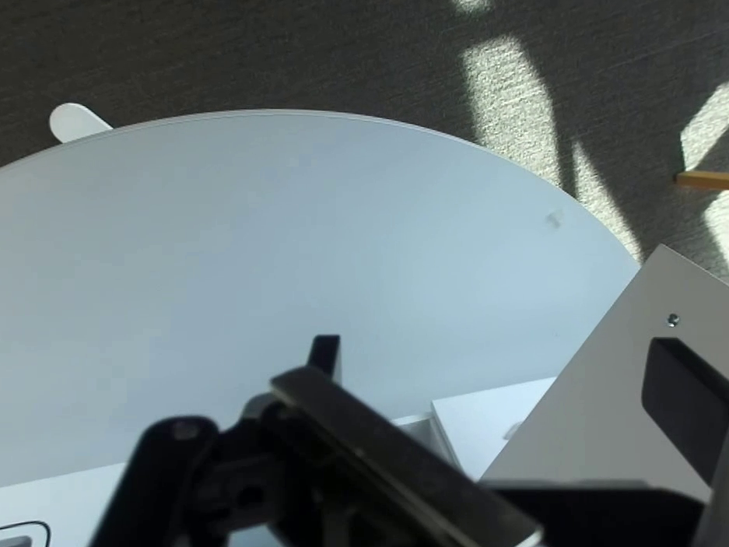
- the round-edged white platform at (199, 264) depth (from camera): 48 cm
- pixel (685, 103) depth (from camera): 132 cm
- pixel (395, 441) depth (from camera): 9 cm
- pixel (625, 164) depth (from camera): 137 cm
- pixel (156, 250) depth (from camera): 47 cm
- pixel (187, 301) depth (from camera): 49 cm
